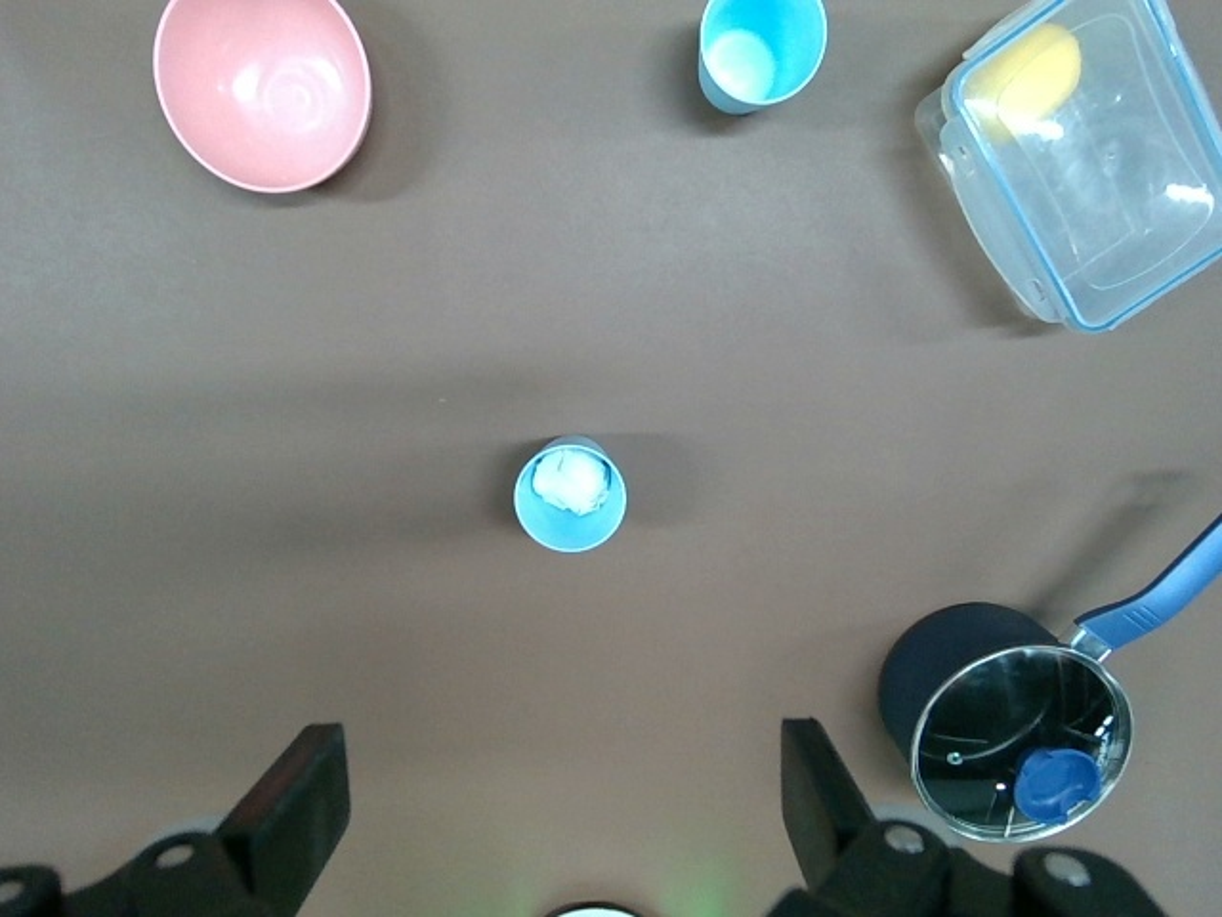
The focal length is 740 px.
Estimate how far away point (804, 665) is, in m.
0.632
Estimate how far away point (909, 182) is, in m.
0.539
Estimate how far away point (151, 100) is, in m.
0.517
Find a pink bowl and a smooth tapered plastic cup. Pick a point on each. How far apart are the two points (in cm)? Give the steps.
Pink bowl: pixel (264, 94), depth: about 50.5 cm
Smooth tapered plastic cup: pixel (562, 530), depth: about 55.4 cm
Offset in the image plane: about 36.5 cm
Depth offset = 55.4 - 50.5 = 4.9 cm
Total distance = sqrt(offset in the image plane^2 + depth offset^2) = sqrt(36.5^2 + 4.9^2) = 36.8 cm
